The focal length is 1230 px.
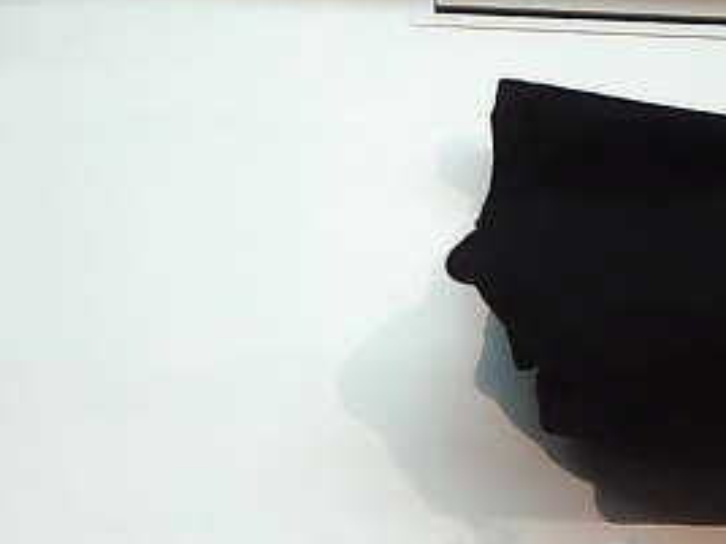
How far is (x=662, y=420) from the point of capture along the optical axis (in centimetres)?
33.0

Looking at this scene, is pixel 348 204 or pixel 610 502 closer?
pixel 610 502

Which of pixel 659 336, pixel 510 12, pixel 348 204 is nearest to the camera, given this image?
pixel 659 336

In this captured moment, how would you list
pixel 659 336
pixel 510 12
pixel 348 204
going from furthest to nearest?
pixel 510 12 → pixel 348 204 → pixel 659 336

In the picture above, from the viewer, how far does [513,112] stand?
1.466ft

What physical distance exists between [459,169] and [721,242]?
11.8cm

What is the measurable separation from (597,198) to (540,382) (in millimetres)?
106

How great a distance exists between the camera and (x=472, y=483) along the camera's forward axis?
1.091 feet

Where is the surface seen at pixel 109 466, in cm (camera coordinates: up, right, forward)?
(-5.1, -6.6, 34.1)

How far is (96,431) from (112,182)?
138 mm

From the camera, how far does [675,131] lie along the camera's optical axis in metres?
0.429

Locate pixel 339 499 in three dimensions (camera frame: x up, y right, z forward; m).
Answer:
(-0.059, -0.006, 0.329)

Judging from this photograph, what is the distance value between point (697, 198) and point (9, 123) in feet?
0.894

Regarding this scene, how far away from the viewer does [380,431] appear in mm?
350

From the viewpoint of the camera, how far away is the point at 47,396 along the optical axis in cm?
36.5

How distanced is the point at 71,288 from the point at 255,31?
21.5 cm

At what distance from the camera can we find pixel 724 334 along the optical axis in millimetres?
326

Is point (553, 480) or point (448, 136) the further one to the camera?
point (448, 136)

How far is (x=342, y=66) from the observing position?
55.3 centimetres

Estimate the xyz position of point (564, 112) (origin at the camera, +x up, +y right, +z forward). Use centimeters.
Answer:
(5.8, 7.3, 44.0)

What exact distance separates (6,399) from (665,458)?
7.28 inches

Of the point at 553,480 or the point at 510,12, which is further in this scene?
the point at 510,12

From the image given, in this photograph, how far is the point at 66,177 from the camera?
470mm
